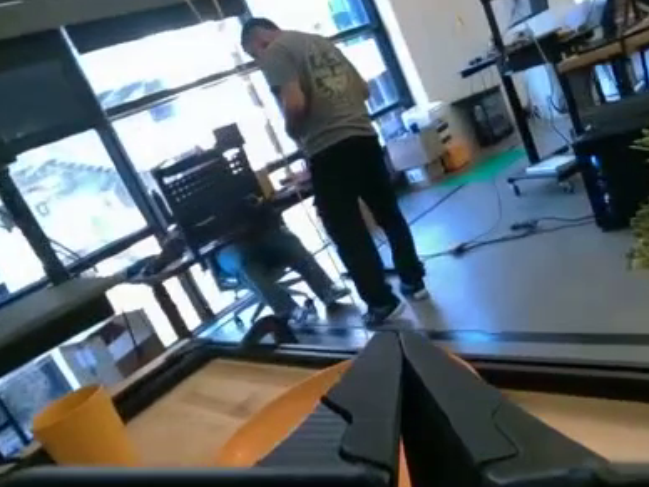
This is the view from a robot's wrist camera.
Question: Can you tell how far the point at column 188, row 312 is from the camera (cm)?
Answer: ~329.7 cm.

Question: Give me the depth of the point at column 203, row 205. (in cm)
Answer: ~255.2 cm.

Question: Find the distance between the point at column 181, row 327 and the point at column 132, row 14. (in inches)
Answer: ~92.9 in.

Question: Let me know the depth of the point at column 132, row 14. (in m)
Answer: ~3.938 m.

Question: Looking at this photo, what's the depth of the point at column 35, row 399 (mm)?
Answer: ~3037 mm.

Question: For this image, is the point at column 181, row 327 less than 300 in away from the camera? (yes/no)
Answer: Yes.

